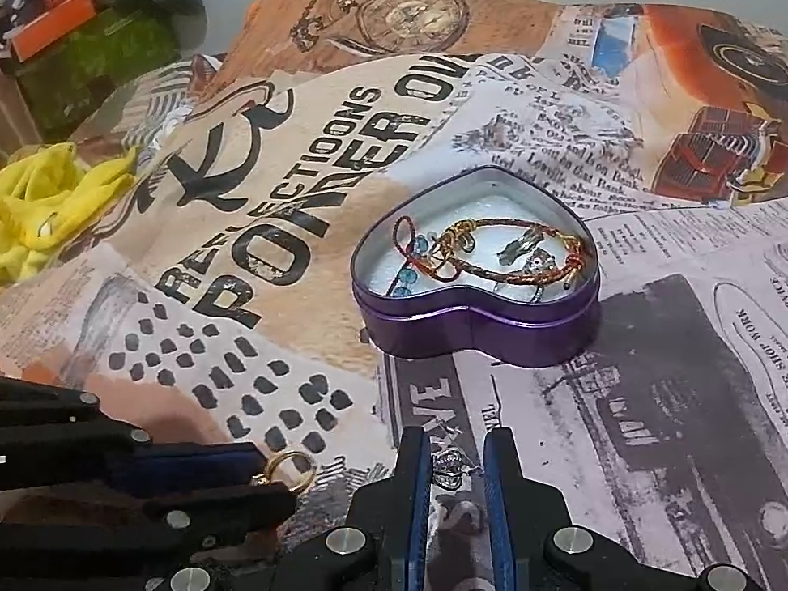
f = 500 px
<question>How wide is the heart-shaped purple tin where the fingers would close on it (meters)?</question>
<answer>Roughly 0.102 m.</answer>
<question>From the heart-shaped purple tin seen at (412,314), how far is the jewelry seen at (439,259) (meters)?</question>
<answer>Roughly 0.032 m.</answer>
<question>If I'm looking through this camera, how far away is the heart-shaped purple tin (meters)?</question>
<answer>Roughly 0.193 m.</answer>
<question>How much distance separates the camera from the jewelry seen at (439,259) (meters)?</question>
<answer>Roughly 0.212 m.</answer>
